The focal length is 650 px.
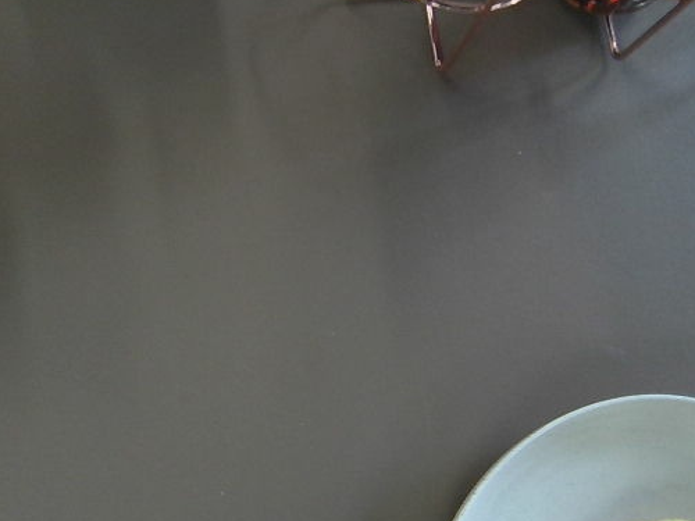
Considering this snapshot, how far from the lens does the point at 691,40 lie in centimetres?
33.3

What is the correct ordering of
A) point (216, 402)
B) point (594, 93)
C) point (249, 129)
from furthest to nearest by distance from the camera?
point (594, 93), point (249, 129), point (216, 402)

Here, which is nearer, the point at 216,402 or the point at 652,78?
the point at 216,402

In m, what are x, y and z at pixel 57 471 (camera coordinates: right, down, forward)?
(-0.119, 0.087, 0.261)

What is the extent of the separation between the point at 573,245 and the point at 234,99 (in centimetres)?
17.2

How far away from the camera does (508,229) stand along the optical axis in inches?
11.96

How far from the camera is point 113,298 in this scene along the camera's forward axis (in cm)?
27.5

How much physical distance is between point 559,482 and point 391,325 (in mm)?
101

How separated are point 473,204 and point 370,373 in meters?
0.092

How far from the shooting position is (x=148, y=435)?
268 mm

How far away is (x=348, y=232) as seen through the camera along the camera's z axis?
0.293 metres

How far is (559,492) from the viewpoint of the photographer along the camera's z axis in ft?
0.933

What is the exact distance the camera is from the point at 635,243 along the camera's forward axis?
1.020 feet

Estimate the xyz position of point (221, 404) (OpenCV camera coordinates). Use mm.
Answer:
(-54, 62, 274)

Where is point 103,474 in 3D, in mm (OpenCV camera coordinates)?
(-101, 89, 264)

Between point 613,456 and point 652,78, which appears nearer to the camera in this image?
point 613,456

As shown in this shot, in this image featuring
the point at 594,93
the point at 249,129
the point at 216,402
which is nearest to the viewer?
the point at 216,402

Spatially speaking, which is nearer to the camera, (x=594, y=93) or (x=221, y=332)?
(x=221, y=332)

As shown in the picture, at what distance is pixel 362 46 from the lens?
1.013 ft

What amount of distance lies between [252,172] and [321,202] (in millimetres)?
34

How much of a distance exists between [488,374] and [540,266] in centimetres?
5.6

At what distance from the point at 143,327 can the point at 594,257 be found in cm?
20.8

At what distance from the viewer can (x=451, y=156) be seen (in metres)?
0.306
